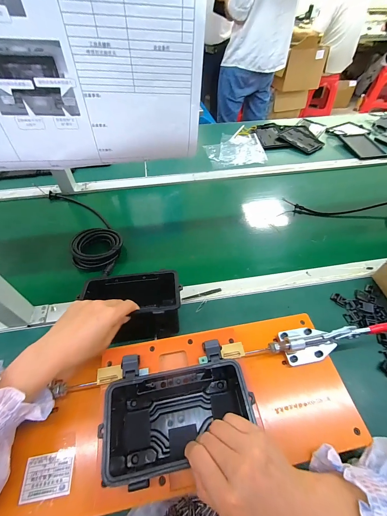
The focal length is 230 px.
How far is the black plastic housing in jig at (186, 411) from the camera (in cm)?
31.1
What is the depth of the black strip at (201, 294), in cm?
51.0
